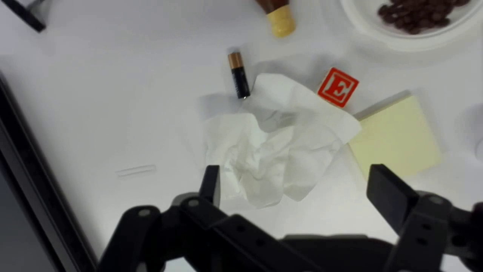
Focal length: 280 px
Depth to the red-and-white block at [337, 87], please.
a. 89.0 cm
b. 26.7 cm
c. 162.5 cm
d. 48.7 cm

b

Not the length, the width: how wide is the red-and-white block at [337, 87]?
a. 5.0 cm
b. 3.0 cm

b

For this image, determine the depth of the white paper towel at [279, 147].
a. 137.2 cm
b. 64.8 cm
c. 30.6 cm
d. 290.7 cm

c

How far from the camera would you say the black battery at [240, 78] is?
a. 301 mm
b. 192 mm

a

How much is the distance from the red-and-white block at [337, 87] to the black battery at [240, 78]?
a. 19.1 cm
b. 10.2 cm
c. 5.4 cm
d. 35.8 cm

b

